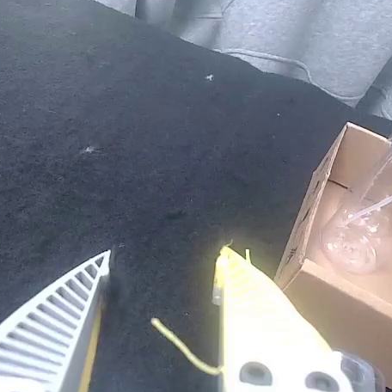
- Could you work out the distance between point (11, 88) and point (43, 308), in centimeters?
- Straight line: 26.5 centimeters.
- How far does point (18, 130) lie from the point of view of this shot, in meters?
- Depth: 0.276 meters.
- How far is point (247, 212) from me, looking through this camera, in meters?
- Its depth is about 0.277 meters.
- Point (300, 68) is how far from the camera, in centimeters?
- That's 62.1 centimeters.
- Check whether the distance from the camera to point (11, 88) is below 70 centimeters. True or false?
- true
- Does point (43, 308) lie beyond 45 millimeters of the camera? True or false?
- true
